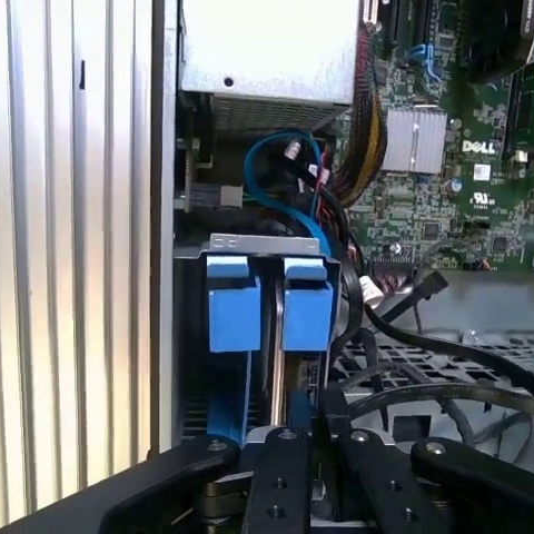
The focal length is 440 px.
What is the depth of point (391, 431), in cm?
26.0
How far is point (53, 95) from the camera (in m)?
0.292
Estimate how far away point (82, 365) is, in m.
0.326
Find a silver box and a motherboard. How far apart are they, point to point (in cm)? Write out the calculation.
Silver box: at (276, 66), depth ~ 15.4 cm
Motherboard: at (518, 175), depth ~ 32.1 cm
Offset in the image plane ~ 17.8 cm
Depth offset = 32.1 - 15.4 = 16.7 cm
Distance = sqrt(offset in the image plane**2 + depth offset**2) = sqrt(17.8**2 + 16.7**2) = 24.4 cm
